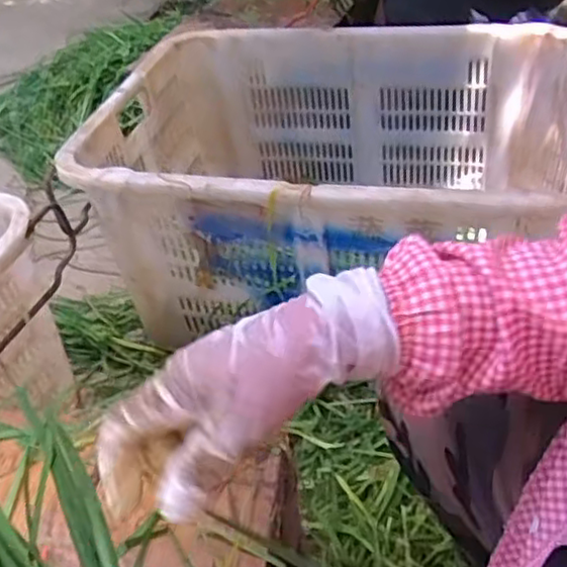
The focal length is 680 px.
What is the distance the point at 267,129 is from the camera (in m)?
1.163

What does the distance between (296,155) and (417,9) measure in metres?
0.317

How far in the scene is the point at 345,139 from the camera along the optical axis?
1145 mm

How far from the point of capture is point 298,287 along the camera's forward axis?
33.76 inches

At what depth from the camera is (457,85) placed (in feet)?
3.367

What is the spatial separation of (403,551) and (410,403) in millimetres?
364

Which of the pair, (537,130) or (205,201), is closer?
(205,201)

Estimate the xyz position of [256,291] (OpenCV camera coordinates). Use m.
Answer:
(-0.035, 0.010, 0.884)

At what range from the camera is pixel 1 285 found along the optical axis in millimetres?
788

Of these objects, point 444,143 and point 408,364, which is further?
point 444,143

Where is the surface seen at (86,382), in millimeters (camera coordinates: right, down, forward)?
(-287, 143, 1019)

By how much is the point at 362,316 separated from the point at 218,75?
87.1 centimetres

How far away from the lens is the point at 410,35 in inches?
39.10

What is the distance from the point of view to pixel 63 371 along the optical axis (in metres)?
0.885

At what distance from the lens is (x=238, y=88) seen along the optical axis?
3.712 ft

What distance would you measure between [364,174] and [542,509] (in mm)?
823

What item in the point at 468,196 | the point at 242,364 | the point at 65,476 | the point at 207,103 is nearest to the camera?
the point at 242,364

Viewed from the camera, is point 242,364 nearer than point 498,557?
Yes

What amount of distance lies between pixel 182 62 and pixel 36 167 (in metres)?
0.506

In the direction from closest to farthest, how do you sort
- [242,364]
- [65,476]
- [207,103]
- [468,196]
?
[242,364] < [65,476] < [468,196] < [207,103]

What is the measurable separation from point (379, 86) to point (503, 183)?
278mm

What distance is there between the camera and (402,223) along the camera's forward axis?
752mm

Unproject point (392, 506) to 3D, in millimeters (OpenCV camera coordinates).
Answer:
(118, 239, 750)
